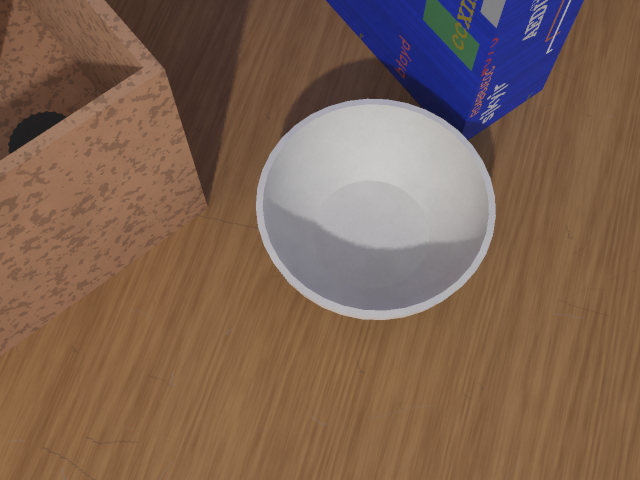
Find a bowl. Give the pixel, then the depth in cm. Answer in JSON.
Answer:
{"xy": [375, 208], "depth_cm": 39.5}

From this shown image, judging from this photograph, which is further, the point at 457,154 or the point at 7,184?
the point at 457,154

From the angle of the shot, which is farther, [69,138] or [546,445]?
[546,445]

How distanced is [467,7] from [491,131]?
0.098 meters

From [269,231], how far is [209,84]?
10.6cm

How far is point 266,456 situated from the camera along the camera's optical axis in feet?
1.167

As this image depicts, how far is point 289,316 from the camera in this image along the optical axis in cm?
37.9

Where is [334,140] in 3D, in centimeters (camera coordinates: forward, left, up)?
(38.9, -0.7, 4.7)

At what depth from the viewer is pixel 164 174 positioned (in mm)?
345

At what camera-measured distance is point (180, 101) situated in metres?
0.422

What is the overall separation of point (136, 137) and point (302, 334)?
4.81 inches

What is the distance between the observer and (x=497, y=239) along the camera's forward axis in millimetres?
393

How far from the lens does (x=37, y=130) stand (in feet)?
1.286

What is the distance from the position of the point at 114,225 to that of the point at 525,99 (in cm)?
21.5

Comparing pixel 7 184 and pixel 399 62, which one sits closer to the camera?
pixel 7 184

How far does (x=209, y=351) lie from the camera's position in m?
0.373

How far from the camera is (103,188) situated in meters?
0.321

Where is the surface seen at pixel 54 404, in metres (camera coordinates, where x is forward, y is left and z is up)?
(0.364, 0.118, -0.073)
